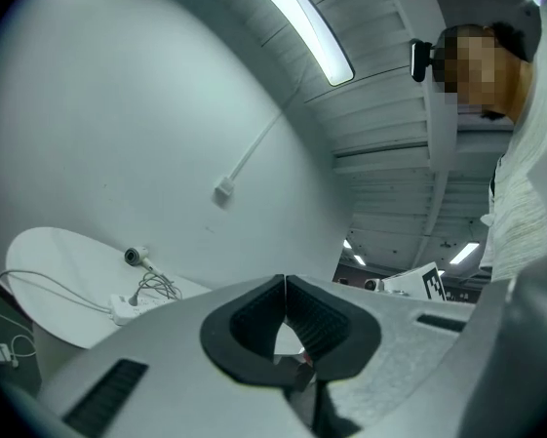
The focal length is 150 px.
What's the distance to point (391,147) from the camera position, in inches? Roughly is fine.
49 in
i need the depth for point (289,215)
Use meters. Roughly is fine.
1.29 m
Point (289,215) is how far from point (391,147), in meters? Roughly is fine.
1.42 m
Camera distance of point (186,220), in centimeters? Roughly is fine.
76 cm
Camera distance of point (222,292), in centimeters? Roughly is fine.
9 cm
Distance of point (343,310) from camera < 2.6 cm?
no
